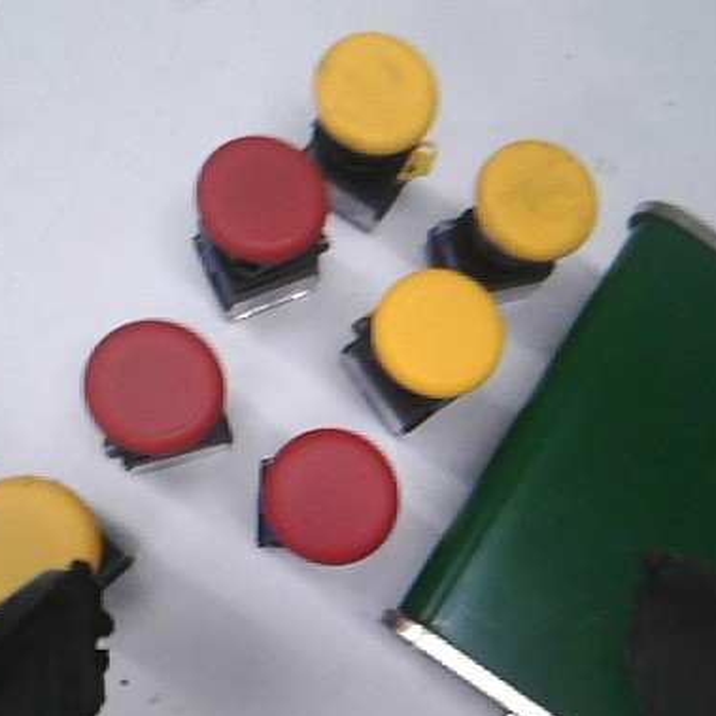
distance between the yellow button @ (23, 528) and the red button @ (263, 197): 111 millimetres
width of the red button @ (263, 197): 37 millimetres
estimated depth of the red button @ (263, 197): 265 millimetres
